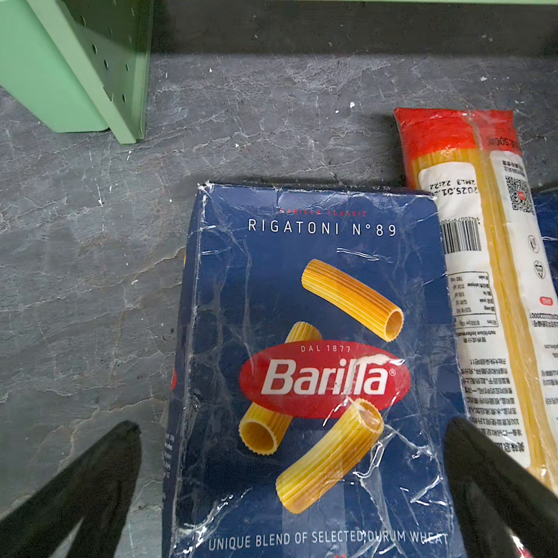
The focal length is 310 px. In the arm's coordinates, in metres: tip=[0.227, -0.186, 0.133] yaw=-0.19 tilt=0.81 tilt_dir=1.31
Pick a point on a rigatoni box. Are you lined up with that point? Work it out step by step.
Rigatoni box: at (305, 338)
Spot straight below the gripper: (280, 422)
Offset right in the picture: about 0.012 m
Offset up in the picture: about 0.038 m
Picture right, in the arm's axes = (cos(yaw), sin(yaw)) = (cos(-0.19), sin(-0.19)) = (0.982, -0.189)
Picture up, in the arm's axes = (-sin(yaw), cos(yaw)) = (0.189, 0.982)
Move = offset right * picture right + offset up * picture up = 0.012 * (0.982, -0.189) + 0.038 * (0.189, 0.982) = (0.019, 0.035) m
New position = tip + move = (0.227, -0.186) + (0.019, 0.035) = (0.246, -0.151) m
Length of the move = sqrt(0.019^2 + 0.035^2) = 0.040 m
Lined up (within 0.02 m)? 0.040 >= 0.02, so no
